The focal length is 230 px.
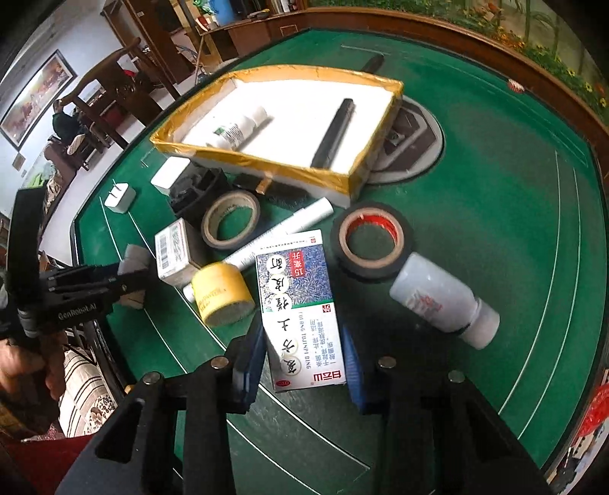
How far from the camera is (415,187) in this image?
0.188 m

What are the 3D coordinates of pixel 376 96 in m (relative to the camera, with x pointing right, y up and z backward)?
(0.090, 0.197, -0.230)

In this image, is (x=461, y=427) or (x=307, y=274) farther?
(x=307, y=274)

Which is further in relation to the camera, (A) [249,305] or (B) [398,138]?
(B) [398,138]

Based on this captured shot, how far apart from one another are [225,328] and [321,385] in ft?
0.360

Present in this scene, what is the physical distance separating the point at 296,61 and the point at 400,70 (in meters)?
0.204

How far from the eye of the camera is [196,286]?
0.151m

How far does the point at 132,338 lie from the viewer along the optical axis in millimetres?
188

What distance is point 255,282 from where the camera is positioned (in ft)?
0.601

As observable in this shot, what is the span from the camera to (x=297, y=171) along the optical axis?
169 millimetres

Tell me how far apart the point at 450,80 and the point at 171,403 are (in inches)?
19.50

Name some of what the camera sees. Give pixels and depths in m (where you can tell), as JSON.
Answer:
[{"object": "small labelled bottle", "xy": [235, 129], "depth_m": 0.227}, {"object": "blue medicine box", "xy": [300, 304], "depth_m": 0.102}, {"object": "black marker", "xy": [334, 133], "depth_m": 0.211}, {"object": "gold-taped tray", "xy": [357, 182]}, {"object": "yellow jar", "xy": [220, 293], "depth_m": 0.144}]

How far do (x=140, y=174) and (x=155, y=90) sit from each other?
4.592m

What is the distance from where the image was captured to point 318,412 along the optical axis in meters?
0.138

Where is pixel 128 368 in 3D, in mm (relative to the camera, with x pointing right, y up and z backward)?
(-185, -120, -175)

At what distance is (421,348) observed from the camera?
0.140m

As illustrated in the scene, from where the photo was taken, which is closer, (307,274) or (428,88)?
(307,274)

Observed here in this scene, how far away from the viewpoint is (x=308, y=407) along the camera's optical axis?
0.141 m
